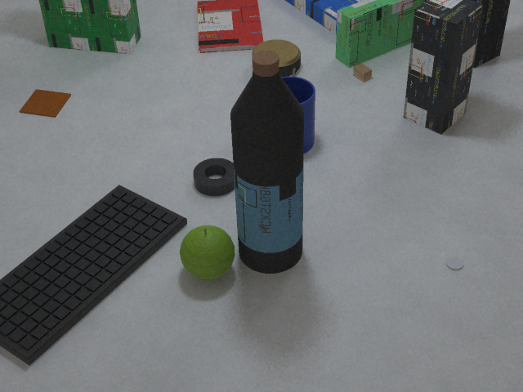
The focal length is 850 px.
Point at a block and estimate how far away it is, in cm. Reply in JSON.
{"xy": [362, 73], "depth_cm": 145.3}
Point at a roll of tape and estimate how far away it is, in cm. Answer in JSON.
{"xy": [214, 184], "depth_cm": 124.5}
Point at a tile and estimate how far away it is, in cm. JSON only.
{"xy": [45, 103], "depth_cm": 143.4}
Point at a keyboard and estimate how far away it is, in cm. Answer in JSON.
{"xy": [79, 269], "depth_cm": 113.0}
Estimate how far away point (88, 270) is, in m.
1.125
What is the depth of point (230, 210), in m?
1.230
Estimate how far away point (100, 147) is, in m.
1.347
